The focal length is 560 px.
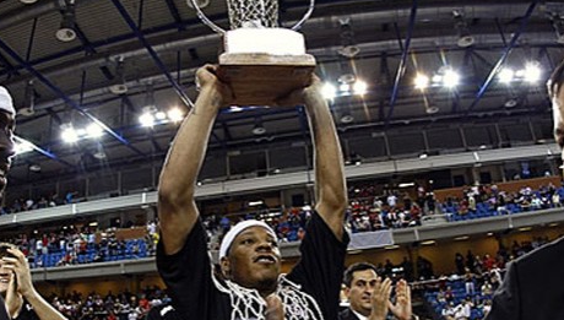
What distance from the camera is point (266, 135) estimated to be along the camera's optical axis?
1071 inches

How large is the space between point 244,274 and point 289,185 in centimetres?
2310

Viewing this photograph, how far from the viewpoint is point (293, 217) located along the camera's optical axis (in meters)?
25.0

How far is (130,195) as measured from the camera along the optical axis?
26689 millimetres

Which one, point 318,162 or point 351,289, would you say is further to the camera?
point 351,289

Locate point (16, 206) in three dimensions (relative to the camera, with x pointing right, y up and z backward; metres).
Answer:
(-13.89, -2.44, -29.25)

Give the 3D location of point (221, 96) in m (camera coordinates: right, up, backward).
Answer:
(-0.23, 0.24, -2.18)

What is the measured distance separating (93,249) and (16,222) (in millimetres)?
5126

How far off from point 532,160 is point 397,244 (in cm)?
816

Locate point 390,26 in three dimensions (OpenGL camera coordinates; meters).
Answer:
(3.51, 4.31, -18.59)

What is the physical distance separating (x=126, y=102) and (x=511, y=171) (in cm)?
1789

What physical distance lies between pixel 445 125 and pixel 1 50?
62.9 ft

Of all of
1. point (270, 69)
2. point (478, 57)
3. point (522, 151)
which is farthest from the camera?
point (522, 151)

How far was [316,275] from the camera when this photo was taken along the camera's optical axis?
258 centimetres

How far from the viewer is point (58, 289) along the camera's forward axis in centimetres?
2728

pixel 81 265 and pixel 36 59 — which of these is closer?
pixel 36 59

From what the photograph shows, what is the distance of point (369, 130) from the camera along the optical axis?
27.1m

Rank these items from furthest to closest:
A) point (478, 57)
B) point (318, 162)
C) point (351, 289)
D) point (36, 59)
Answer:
point (478, 57) > point (36, 59) > point (351, 289) > point (318, 162)

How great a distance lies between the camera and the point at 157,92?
22.1 meters

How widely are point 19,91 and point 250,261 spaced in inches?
746

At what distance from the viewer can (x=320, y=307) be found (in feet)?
8.38

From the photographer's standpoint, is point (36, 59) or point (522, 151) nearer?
point (36, 59)

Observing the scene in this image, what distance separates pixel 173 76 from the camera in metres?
19.2
